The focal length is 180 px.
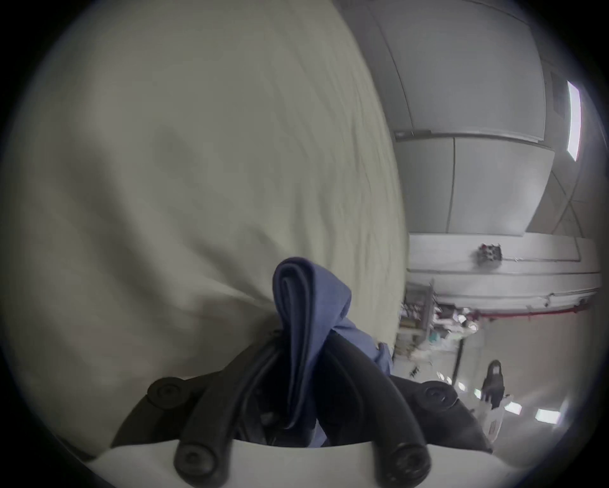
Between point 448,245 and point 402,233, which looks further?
point 448,245

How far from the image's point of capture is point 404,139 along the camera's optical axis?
1057 millimetres

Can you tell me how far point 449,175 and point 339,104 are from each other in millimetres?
1534

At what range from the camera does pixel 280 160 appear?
0.364 ft

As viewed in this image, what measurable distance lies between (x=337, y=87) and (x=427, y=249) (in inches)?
108.81

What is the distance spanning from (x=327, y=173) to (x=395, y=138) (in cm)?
135.0

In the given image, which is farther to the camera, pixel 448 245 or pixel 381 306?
pixel 448 245

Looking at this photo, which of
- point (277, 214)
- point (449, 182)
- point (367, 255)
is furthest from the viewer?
point (449, 182)

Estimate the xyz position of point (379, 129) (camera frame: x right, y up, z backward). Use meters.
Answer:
(0.200, 0.309, -0.391)

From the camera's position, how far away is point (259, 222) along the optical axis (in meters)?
0.100

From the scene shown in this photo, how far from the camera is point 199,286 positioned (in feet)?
0.238

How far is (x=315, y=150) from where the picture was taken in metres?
0.144

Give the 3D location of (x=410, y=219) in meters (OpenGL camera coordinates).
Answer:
(1.145, 0.278, -1.725)

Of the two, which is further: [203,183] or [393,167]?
[393,167]

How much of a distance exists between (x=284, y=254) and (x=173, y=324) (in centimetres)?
8.0

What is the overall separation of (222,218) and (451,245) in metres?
2.977

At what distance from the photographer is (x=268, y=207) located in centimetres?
10.5

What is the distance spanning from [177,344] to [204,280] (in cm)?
3.5

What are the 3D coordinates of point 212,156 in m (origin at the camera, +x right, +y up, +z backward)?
(-0.043, 0.042, -0.072)

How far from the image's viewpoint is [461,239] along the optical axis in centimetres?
202.2

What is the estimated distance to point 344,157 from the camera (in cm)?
19.4

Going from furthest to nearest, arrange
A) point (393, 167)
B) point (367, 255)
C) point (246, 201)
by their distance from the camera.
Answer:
1. point (393, 167)
2. point (367, 255)
3. point (246, 201)

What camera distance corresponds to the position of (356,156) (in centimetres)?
22.6
